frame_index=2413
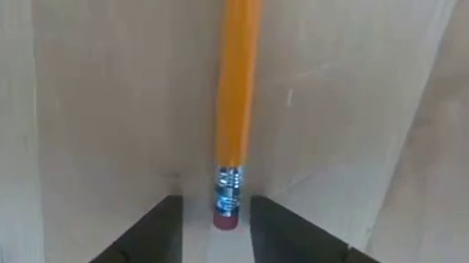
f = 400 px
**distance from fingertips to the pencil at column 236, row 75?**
1.7 inches.

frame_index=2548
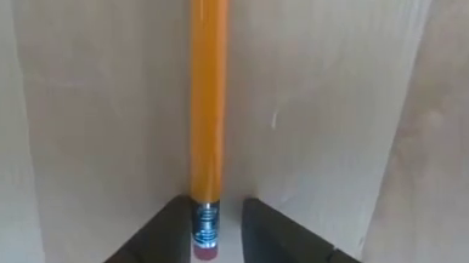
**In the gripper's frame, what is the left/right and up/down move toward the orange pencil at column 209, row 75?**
0.1 inches to the left; 1.7 inches up.

